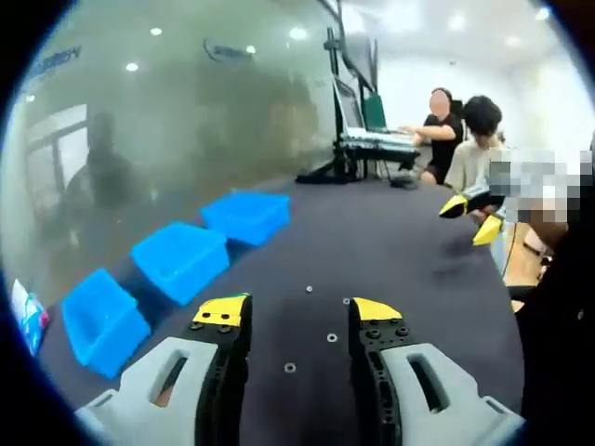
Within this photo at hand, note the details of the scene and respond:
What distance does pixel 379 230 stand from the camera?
344 mm

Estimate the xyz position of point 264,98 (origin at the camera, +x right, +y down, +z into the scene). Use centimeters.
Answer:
(-15.6, -46.5, 67.6)

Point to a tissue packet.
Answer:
[28,316]

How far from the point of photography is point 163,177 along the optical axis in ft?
1.32

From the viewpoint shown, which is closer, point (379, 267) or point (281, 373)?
point (281, 373)

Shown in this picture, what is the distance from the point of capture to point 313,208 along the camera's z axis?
0.47 metres

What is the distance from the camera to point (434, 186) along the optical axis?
561 millimetres

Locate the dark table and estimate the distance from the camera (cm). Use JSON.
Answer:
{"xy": [390, 251], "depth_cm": 28.4}

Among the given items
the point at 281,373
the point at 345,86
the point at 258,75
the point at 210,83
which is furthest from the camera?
the point at 345,86

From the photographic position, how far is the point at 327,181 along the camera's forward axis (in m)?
0.64

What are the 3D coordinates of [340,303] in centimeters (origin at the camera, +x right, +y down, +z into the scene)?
(4.2, 10.1, 20.6)

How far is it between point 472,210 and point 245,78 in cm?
76.8

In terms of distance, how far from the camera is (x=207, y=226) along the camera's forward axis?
386mm

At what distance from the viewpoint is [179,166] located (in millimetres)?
443

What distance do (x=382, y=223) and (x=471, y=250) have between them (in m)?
0.19

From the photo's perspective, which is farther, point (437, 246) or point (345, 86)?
point (345, 86)

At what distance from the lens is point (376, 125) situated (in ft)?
4.00

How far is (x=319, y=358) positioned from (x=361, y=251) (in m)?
0.18

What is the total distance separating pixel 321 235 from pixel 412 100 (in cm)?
253.6
